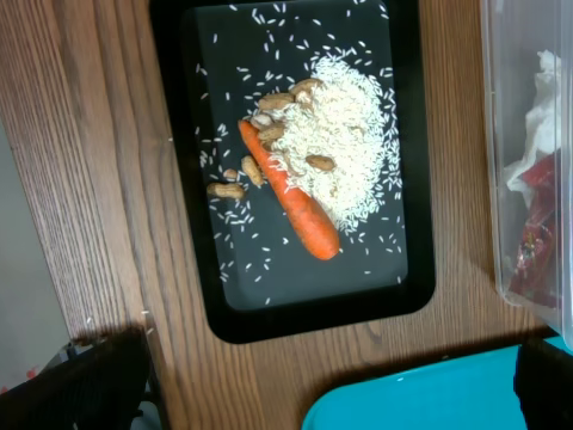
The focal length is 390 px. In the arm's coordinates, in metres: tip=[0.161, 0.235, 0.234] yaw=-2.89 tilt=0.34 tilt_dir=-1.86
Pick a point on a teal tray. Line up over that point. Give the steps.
Teal tray: at (449, 394)
Going straight down, the gripper lands at: (280, 210)
Error right in the picture ≈ 0.168 m
Error up in the picture ≈ -0.192 m
Picture right, in the arm's axes = (cos(yaw), sin(yaw)) = (cos(-2.89), sin(-2.89)) = (-0.969, -0.249)
Picture up, in the arm's axes = (-sin(yaw), cos(yaw)) = (0.249, -0.969)
Move = error right · picture right + error up · picture up = 0.168 · (-0.969, -0.249) + (-0.192) · (0.249, -0.969) = (-0.211, 0.144) m
New position = tip + move = (0.161, 0.235) + (-0.211, 0.144) = (-0.050, 0.379) m
Distance to move = √((-0.211)² + 0.144²) = 0.255 m
Lined up to begin with (within 0.02 m)? 0.255 ≥ 0.02, so no
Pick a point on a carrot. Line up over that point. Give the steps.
Carrot: at (314, 228)
Going straight down, the gripper lands at: (280, 210)
Error right in the picture ≈ 0.026 m
Error up in the picture ≈ -0.013 m
Picture right, in the arm's axes = (cos(yaw), sin(yaw)) = (cos(-2.89), sin(-2.89)) = (-0.969, -0.249)
Picture up, in the arm's axes = (-sin(yaw), cos(yaw)) = (0.249, -0.969)
Move = error right · picture right + error up · picture up = 0.026 · (-0.969, -0.249) + (-0.013) · (0.249, -0.969) = (-0.028, 0.006) m
New position = tip + move = (0.161, 0.235) + (-0.028, 0.006) = (0.133, 0.241) m
Distance to move = √((-0.028)² + 0.006²) = 0.029 m
Lined up to begin with (within 0.02 m)? 0.029 ≥ 0.02, so no
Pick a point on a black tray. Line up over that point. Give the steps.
Black tray: at (373, 284)
Going straight down, the gripper lands at: (280, 210)
Error right in the picture ≈ 0.083 m
Error up in the picture ≈ -0.071 m
Picture right, in the arm's axes = (cos(yaw), sin(yaw)) = (cos(-2.89), sin(-2.89)) = (-0.969, -0.249)
Picture up, in the arm's axes = (-sin(yaw), cos(yaw)) = (0.249, -0.969)
Move = error right · picture right + error up · picture up = 0.083 · (-0.969, -0.249) + (-0.071) · (0.249, -0.969) = (-0.098, 0.048) m
New position = tip + move = (0.161, 0.235) + (-0.098, 0.048) = (0.063, 0.283) m
Distance to move = √((-0.098)² + 0.048²) = 0.109 m
Lined up to begin with (within 0.02 m)? 0.109 ≥ 0.02, so no
